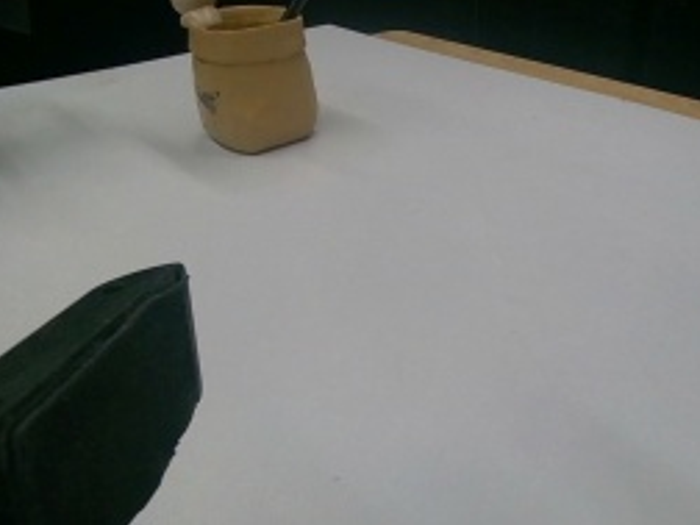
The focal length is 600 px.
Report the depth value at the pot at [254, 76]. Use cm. The depth is 36.9 cm.
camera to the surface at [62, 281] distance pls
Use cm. Roughly 28.5 cm.
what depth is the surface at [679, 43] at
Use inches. The camera is 55.2 in from the surface at [679, 43].
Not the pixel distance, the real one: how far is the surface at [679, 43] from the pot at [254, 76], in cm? ~143.2 cm
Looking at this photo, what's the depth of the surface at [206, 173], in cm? The depth is 37.5 cm.
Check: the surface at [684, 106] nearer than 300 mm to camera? No.
